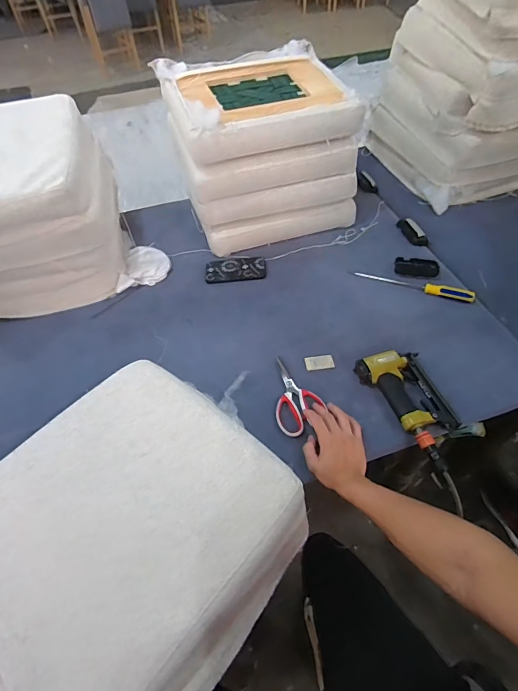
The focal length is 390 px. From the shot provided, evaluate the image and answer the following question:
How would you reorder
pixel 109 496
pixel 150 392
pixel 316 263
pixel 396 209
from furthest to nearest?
1. pixel 396 209
2. pixel 316 263
3. pixel 150 392
4. pixel 109 496

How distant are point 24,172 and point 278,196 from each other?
0.595m

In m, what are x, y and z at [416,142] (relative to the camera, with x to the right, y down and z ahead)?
(0.493, -0.635, 1.214)

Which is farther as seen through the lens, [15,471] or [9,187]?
[9,187]

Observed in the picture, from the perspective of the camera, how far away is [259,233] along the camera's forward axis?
1110mm

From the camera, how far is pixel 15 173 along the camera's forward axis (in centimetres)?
83.6

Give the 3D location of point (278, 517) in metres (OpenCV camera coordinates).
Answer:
(0.030, 0.265, 0.598)

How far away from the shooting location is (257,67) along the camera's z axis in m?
1.135

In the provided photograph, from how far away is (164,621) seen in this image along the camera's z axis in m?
0.523

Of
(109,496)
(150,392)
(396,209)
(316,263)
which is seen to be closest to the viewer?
(109,496)

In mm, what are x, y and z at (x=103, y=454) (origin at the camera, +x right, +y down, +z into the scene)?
(-267, 187, 666)

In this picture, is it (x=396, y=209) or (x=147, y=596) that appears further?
(x=396, y=209)

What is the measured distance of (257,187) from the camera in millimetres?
1003

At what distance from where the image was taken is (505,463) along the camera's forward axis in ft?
5.464

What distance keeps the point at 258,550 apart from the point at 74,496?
0.304 metres

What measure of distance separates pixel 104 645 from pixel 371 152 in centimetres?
158.2

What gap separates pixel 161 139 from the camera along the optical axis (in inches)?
81.71

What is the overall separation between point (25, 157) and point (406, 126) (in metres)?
1.095

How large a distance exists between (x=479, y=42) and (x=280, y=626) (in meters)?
1.685

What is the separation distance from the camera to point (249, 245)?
1125 mm

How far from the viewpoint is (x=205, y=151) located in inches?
35.76

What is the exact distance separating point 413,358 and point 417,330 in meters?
0.124

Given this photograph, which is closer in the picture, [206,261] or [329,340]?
[329,340]
